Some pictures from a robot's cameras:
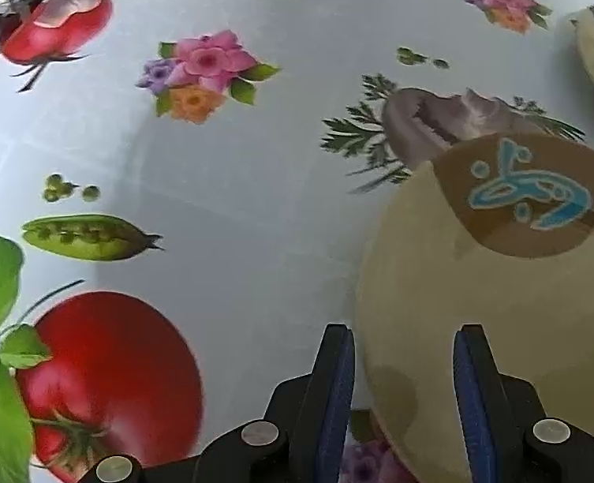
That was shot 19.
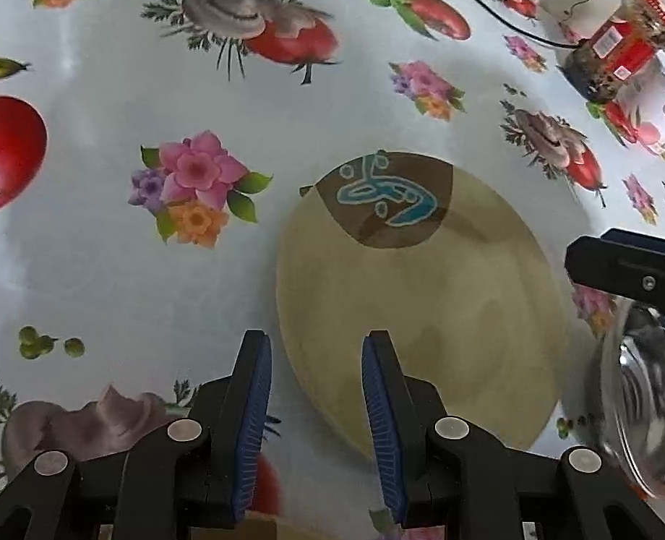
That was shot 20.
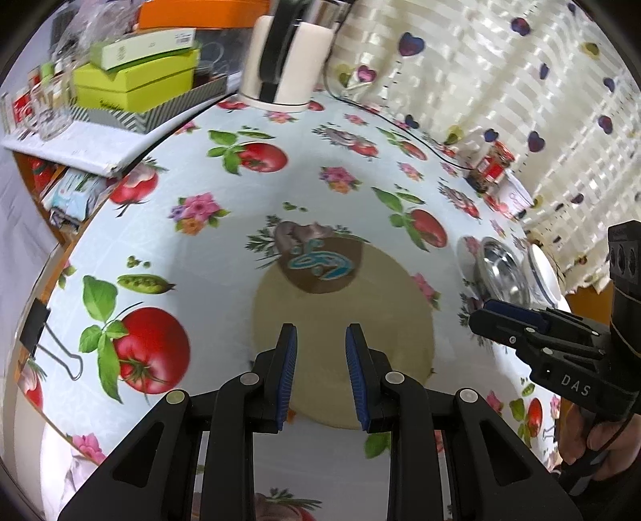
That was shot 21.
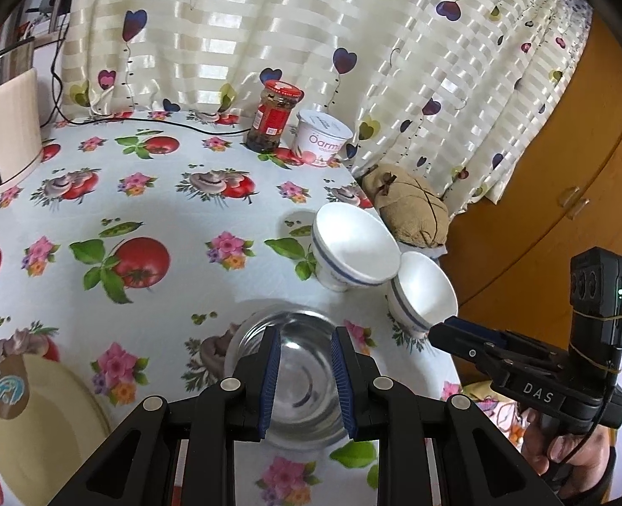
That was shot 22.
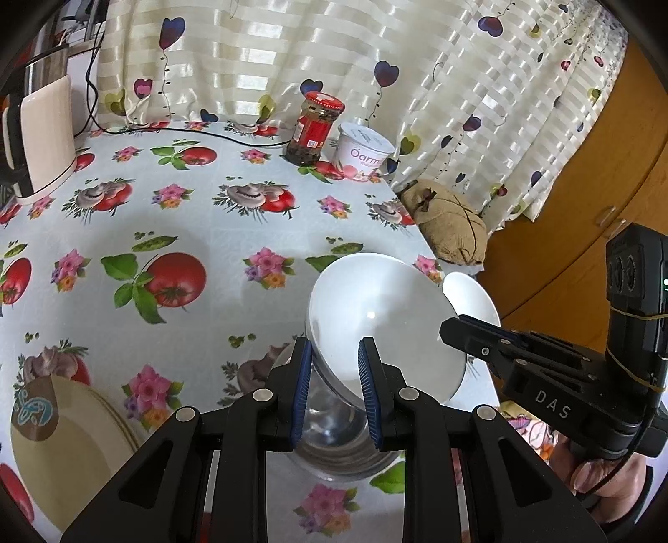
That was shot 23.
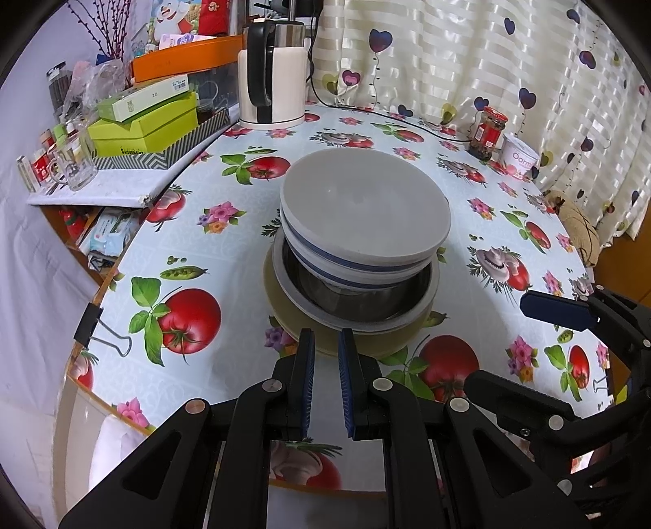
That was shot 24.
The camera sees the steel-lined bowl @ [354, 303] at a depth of 17.2 cm.
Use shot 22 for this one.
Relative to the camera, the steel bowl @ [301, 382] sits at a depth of 22.4 cm.
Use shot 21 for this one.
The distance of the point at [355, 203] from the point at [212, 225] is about 16.8 cm.
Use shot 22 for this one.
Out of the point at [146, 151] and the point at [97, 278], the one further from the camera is the point at [146, 151].
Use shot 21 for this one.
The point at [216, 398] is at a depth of 6.5 cm.
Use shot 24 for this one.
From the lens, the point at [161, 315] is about 20.3 cm away.
